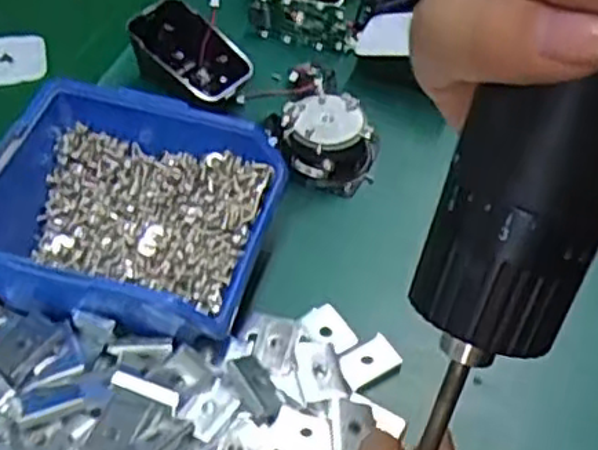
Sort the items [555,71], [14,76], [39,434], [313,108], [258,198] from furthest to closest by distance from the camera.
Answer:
[14,76] → [313,108] → [258,198] → [39,434] → [555,71]

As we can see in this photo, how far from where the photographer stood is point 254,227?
0.383m

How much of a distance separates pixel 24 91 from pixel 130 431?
263mm

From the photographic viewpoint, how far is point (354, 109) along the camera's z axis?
456 mm

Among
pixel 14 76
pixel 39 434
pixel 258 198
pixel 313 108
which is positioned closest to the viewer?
pixel 39 434

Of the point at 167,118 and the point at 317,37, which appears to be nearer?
the point at 167,118

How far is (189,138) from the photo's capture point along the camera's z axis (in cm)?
41.1

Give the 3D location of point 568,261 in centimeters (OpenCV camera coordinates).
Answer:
(5.3, 0.7, 15.8)

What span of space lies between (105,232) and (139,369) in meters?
0.070

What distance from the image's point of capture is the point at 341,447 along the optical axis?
1.103ft

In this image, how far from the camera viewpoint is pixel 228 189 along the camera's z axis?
0.395 metres

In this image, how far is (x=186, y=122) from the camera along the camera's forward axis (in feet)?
1.331

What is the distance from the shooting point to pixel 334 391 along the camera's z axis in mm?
354

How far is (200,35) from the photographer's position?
1.630 feet

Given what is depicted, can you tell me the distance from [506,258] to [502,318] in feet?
0.042

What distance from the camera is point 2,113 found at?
0.499 meters

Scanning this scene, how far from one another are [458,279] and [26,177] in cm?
29.6

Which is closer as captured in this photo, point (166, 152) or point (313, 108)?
point (166, 152)

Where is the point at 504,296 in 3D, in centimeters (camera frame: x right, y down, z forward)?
(4.1, 1.4, 15.9)

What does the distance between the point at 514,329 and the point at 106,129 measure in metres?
0.296

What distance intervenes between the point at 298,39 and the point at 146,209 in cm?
19.1

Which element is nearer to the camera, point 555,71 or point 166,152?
point 555,71

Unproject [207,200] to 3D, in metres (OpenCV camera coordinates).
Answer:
(-0.043, -0.011, 0.394)
